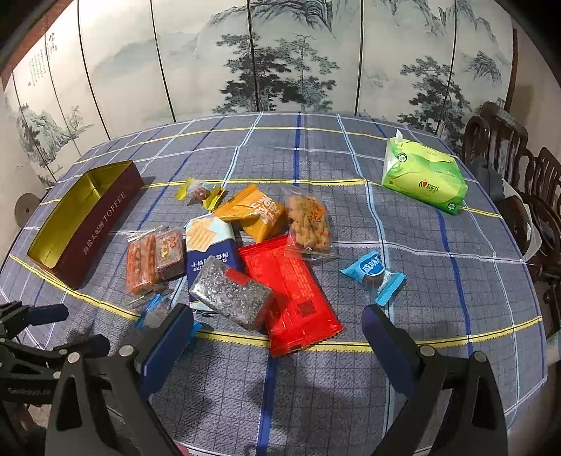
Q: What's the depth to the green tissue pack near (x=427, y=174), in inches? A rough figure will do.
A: 9 in
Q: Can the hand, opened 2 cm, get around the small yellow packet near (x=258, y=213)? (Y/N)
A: N
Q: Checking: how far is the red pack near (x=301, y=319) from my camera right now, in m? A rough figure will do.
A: 0.17 m
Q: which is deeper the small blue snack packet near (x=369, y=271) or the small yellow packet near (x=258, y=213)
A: the small yellow packet
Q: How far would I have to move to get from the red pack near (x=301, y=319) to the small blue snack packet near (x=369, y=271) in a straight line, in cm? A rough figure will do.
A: 7 cm
